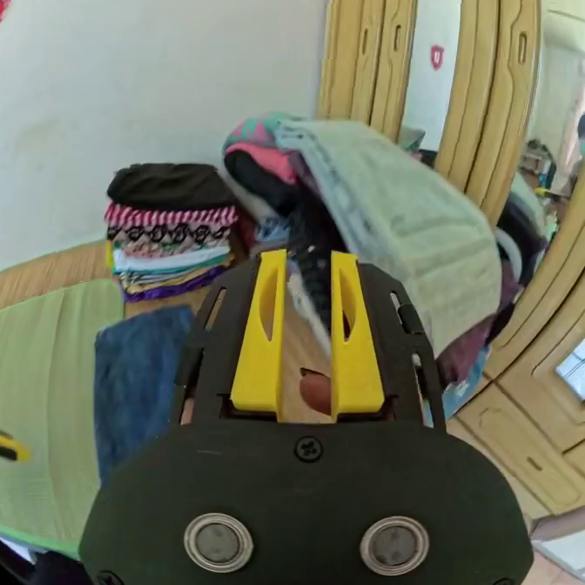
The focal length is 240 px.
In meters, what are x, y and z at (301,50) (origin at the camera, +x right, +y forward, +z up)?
(0.016, 0.630, 0.901)

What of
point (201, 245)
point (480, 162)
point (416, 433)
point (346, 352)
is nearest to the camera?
point (416, 433)

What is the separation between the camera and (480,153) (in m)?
0.348

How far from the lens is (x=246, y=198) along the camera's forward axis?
2.280 ft

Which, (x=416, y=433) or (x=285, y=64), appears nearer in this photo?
(x=416, y=433)

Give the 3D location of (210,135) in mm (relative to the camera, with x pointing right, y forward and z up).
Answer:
(-314, 747, 561)

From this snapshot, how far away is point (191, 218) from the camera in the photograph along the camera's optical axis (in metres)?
0.489

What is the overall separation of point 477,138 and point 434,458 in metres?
0.557

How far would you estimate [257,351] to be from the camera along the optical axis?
75mm

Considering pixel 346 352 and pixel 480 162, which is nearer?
pixel 346 352

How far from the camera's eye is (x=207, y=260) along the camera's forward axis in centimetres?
58.6

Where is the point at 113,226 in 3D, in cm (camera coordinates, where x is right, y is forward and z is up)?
(-36.4, 40.6, 11.9)

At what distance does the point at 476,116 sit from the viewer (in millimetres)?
307

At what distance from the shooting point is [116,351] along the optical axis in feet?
1.323

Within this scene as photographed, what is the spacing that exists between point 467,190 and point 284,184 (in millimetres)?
451

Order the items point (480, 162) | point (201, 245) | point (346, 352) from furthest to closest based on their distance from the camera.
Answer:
point (201, 245), point (480, 162), point (346, 352)

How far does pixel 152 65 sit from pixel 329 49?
0.632 metres

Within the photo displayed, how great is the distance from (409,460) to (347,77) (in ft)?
3.384

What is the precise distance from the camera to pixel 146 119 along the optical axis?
60.9 cm

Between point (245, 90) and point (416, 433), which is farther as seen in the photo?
point (245, 90)

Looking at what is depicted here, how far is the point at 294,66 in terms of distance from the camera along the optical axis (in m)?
0.669

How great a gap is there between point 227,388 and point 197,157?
0.949 m
